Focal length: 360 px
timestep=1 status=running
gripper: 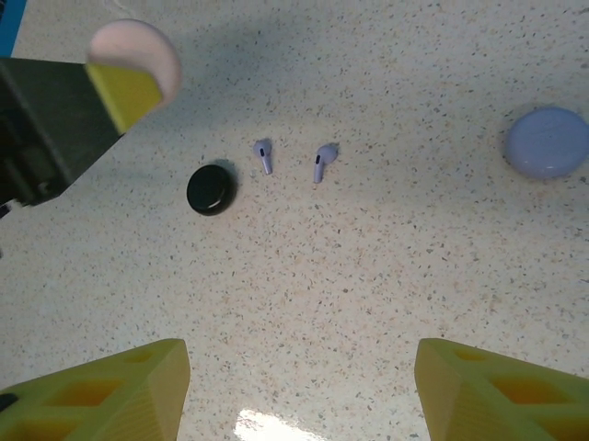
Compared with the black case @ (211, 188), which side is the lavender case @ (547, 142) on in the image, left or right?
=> right
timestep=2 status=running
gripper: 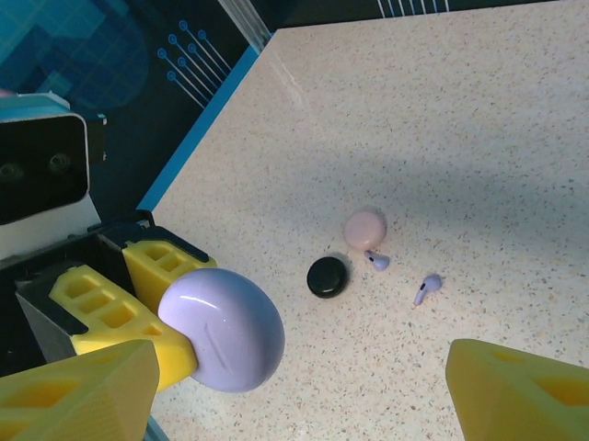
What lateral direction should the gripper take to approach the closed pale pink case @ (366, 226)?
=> right
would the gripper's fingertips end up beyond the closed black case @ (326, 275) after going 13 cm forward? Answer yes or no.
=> no
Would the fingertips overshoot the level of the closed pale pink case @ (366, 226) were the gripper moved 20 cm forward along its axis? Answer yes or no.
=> no
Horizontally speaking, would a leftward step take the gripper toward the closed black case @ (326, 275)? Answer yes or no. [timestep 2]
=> no
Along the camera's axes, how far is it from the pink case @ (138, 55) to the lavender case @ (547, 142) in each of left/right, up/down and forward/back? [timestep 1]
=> 25.3 cm right, 4.0 cm down, 3.6 cm forward
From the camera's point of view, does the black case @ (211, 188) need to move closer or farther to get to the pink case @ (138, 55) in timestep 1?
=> closer
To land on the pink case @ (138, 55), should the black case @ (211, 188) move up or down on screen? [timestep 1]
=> up
